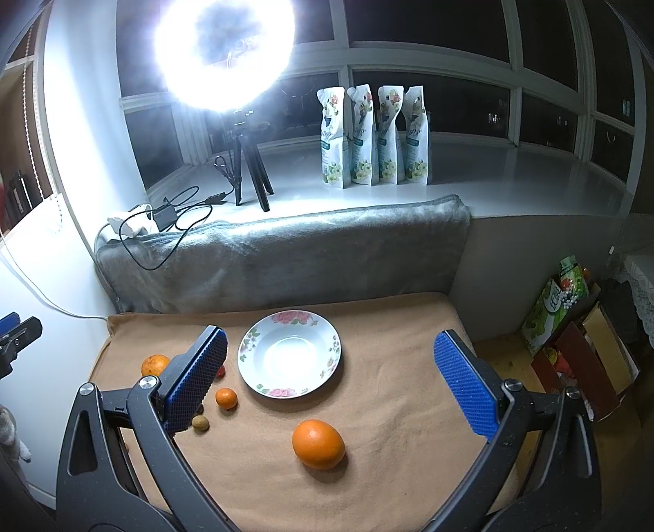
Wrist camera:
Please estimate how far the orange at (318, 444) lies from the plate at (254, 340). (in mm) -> 230 millimeters
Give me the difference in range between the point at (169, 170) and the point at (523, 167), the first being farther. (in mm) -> 189 millimeters
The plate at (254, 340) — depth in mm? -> 421 millimeters
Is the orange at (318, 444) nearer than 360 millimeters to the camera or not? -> yes
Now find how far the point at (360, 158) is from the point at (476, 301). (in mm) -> 417 millimeters
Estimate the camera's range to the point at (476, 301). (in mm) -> 511 millimeters
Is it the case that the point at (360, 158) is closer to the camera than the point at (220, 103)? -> no
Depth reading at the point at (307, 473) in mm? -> 248 millimeters
